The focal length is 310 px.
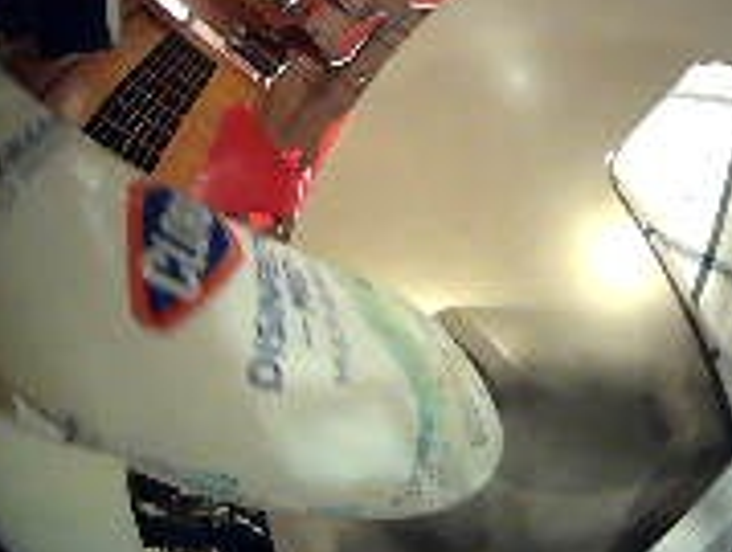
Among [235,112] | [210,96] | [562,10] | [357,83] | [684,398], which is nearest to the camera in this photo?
[684,398]

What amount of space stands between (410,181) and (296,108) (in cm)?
326.0

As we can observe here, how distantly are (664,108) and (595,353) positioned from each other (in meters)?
0.106

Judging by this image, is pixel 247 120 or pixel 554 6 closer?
pixel 554 6

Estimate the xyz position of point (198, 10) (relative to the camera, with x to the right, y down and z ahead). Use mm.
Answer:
(-2763, -3560, 3241)

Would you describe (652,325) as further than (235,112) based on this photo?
No

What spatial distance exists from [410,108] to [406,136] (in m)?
0.036

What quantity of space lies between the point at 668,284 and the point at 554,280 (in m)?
0.051

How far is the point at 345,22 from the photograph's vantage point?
2.810 metres

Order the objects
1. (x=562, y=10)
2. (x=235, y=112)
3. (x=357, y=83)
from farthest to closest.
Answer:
1. (x=357, y=83)
2. (x=235, y=112)
3. (x=562, y=10)

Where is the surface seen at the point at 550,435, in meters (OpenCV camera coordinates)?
(0.071, 0.072, 0.111)

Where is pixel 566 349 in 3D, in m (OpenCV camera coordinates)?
(0.082, 0.036, 0.115)

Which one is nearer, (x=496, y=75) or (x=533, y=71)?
(x=533, y=71)

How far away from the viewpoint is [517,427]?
12.2 centimetres

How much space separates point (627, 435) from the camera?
0.288 ft

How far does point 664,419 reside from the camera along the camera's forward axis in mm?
79

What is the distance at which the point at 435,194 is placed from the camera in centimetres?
19.5

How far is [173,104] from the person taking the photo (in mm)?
3204

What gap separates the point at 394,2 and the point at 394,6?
0.461 feet

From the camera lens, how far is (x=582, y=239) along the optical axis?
11.9 cm

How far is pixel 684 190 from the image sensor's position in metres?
0.065

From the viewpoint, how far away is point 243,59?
376.0 cm

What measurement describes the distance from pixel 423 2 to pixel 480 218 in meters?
1.455
